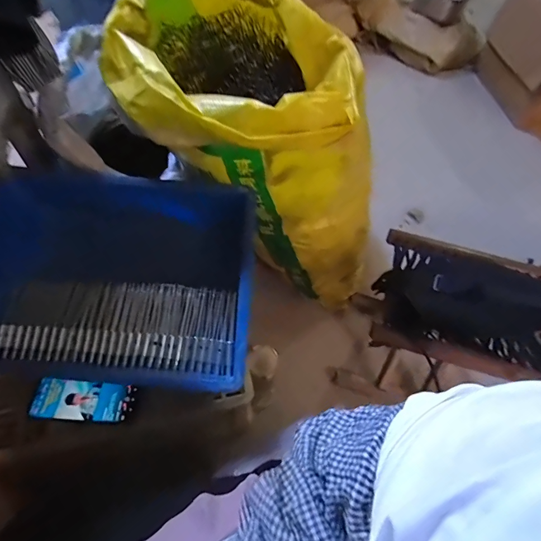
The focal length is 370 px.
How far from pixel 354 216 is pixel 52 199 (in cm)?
54.6

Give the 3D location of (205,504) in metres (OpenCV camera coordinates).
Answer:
(-0.071, 0.255, 0.406)

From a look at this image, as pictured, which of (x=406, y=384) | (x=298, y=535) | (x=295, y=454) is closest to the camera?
(x=298, y=535)

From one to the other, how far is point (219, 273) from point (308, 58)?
0.38 m

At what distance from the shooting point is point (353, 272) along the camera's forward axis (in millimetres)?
933

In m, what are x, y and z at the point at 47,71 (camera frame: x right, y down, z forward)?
(-0.311, -0.277, 0.520)

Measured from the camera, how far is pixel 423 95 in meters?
1.69

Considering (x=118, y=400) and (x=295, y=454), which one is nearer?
(x=295, y=454)

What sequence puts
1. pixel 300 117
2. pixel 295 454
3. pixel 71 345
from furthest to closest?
pixel 71 345, pixel 300 117, pixel 295 454

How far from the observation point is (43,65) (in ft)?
1.68

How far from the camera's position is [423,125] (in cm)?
182.6

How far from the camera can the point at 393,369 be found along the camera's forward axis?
0.91 m

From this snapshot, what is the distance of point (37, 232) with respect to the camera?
602 millimetres

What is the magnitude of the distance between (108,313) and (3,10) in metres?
0.39

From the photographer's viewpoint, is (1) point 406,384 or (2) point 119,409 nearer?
(2) point 119,409

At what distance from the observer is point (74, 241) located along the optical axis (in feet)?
2.07

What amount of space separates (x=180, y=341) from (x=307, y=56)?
1.540 ft

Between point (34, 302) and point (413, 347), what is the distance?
61.4 centimetres

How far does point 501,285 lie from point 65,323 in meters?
0.70

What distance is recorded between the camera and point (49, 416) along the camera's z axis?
577 mm

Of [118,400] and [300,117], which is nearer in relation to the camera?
[300,117]

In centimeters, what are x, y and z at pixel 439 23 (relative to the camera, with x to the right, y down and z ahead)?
(77.4, -113.0, 170.8)

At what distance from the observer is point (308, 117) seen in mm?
444
